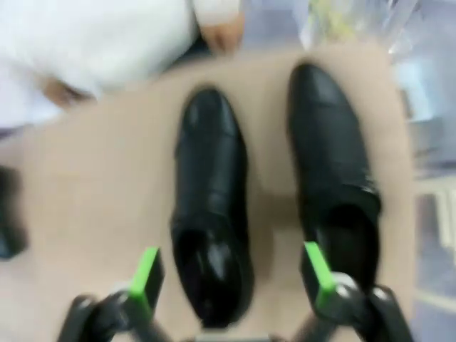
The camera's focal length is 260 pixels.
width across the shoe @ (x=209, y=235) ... 6.9 centimetres
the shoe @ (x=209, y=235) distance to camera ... 21.9 centimetres
